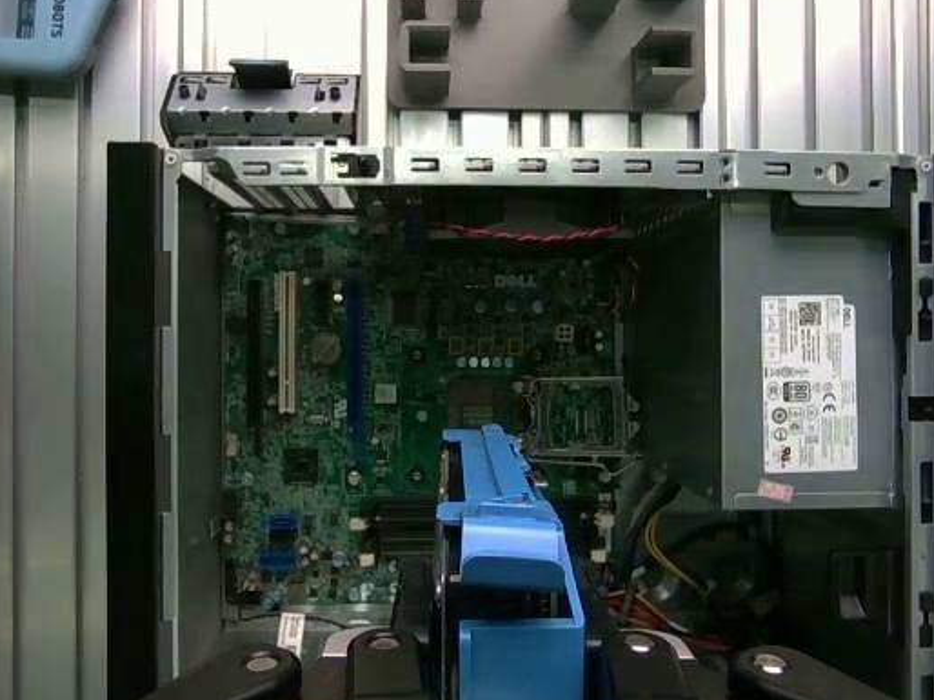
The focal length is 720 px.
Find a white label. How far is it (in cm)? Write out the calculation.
Location: (809, 331)
Opposite edges: (807, 297), (811, 471)
Span in pixels = √((811 - 807)² + (471 - 297)²) = 174 px
True span ≈ 7.7 cm
Distance = focal length · true span / span in pixels = 720 · 7.7 / 174 = 31.9 cm
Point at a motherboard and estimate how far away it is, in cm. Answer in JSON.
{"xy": [369, 340], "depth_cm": 44.7}
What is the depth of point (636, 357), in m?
0.436
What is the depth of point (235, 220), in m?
0.444
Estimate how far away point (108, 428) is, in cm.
28.7
